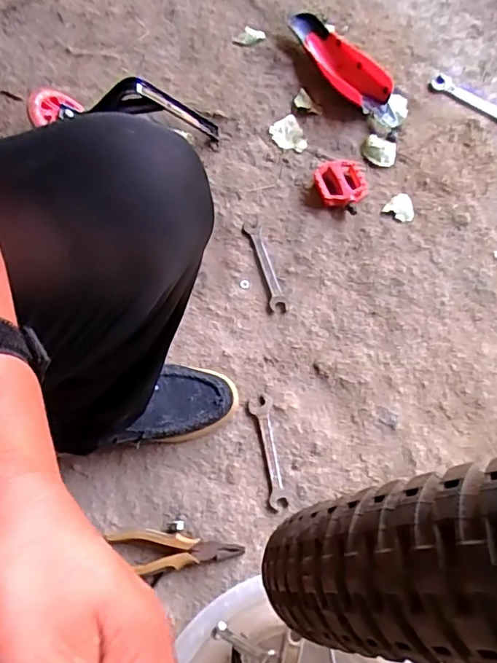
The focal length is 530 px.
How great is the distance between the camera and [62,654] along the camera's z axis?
0.539ft

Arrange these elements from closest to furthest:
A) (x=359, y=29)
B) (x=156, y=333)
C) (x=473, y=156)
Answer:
(x=156, y=333) → (x=473, y=156) → (x=359, y=29)

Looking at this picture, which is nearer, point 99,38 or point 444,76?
point 444,76

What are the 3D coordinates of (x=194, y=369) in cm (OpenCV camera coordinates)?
(-7.5, 5.2, 72.8)

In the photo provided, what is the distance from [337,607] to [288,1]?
1.110 m

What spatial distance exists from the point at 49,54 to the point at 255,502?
85.6 centimetres

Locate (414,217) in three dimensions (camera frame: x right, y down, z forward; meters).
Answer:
(0.258, -0.178, 0.825)

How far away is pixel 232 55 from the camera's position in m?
0.962

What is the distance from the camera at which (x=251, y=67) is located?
3.151ft

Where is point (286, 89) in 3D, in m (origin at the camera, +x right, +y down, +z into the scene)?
(0.067, -0.426, 0.934)

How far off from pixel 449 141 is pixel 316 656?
770 mm

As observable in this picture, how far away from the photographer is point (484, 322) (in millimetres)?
770

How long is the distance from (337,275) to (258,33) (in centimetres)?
50.8

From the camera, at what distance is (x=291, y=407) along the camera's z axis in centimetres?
73.4

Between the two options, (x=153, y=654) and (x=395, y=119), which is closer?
(x=153, y=654)

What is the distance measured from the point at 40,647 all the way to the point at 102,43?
3.486ft

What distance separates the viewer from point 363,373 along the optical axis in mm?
741

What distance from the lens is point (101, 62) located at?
961 millimetres

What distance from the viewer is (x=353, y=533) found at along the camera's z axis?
6.91 inches

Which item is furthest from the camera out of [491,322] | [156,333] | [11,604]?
[491,322]

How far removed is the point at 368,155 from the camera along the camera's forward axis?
2.849 ft

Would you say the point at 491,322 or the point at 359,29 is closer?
the point at 491,322

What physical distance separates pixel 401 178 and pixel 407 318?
0.241 m
